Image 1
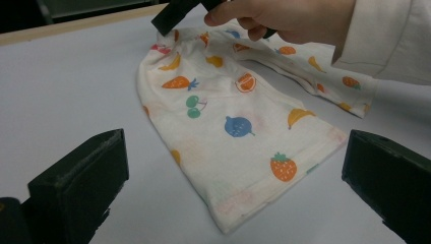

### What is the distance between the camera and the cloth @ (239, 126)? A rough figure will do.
Roughly 23 cm from the viewpoint.

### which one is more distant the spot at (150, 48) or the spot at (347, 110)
I think the spot at (150, 48).

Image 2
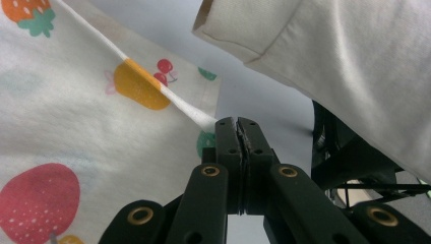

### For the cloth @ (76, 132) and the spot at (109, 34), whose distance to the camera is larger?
The spot at (109, 34) lies farther out.

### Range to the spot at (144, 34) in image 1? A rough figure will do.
I'd estimate 36 cm.

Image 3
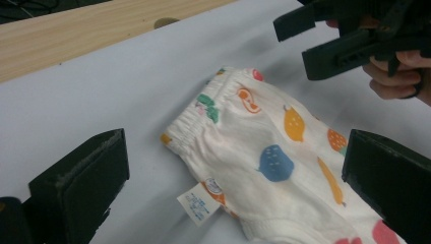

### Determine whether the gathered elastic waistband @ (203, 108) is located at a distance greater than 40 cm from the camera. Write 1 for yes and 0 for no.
0

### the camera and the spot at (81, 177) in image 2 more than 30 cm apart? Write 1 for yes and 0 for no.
0

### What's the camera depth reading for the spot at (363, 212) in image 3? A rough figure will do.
19 cm or so.

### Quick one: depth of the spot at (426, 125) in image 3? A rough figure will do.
Close to 29 cm.

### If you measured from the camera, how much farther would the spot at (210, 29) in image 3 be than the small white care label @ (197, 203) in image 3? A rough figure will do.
by 14 cm

